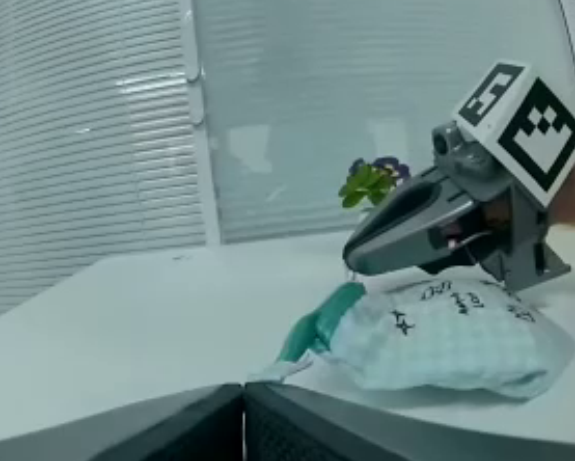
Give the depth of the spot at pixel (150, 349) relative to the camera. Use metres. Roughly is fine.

Roughly 0.24 metres from the viewpoint.

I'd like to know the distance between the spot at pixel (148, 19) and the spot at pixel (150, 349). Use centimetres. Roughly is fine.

73 centimetres

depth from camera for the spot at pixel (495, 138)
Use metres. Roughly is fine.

I'd estimate 0.17 metres.

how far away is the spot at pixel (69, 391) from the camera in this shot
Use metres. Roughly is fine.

Somewhere near 0.18 metres.

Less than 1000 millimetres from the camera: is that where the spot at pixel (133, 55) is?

Yes.

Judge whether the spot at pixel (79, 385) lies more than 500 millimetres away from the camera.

No.

